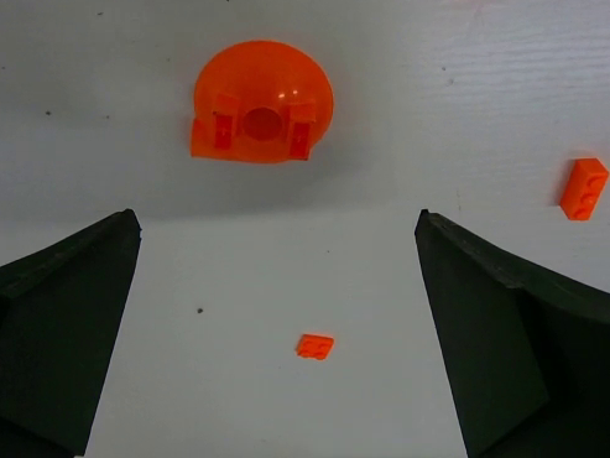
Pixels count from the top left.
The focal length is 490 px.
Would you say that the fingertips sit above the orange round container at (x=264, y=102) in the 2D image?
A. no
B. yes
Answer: A
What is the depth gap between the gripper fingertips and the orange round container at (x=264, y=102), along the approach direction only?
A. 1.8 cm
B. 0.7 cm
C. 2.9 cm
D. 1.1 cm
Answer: C
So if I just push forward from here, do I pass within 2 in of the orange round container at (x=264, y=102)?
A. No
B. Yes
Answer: B
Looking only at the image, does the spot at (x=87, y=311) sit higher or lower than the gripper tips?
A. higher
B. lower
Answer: B
